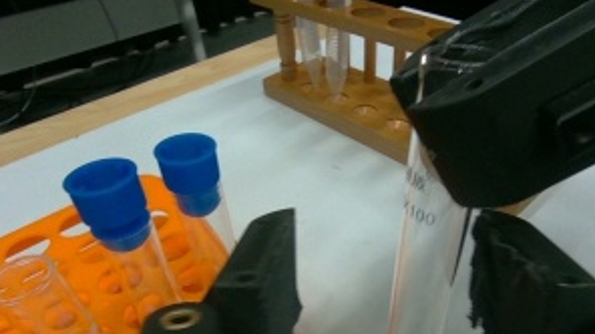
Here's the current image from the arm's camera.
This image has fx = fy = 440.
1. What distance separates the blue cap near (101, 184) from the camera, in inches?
4.1 inches
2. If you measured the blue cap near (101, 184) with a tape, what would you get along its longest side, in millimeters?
23 millimeters
